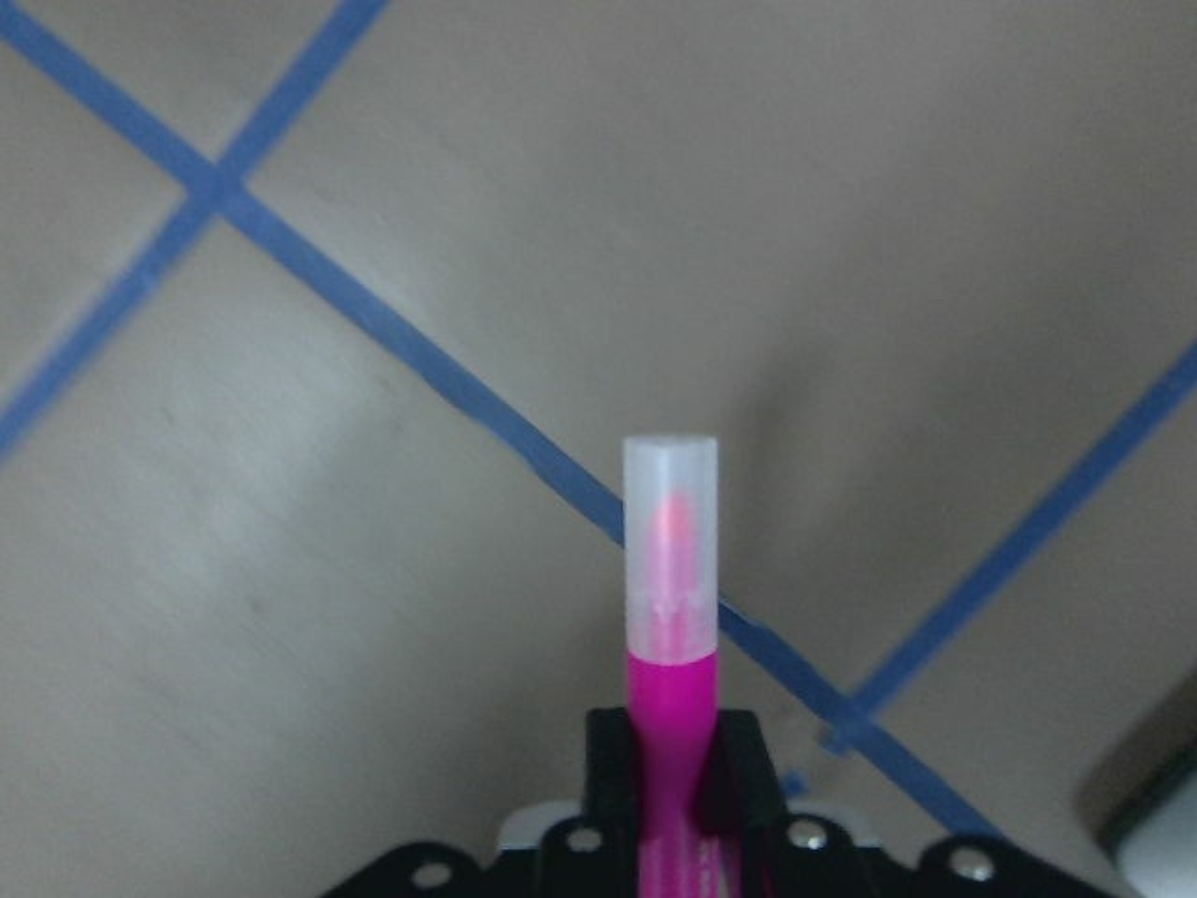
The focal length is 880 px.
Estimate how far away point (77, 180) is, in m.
0.225
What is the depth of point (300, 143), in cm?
22.4
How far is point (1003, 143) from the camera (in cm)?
22.7
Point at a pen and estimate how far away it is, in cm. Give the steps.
Pixel: (670, 528)
Edge pixels: (628, 667), (714, 666)
Apparent span = √((714 − 628)² + (667 − 666)²) = 86 px
True span ≈ 1.5 cm
Depth = focal length × true span / apparent span = 880 × 1.5 / 86 = 15.3 cm
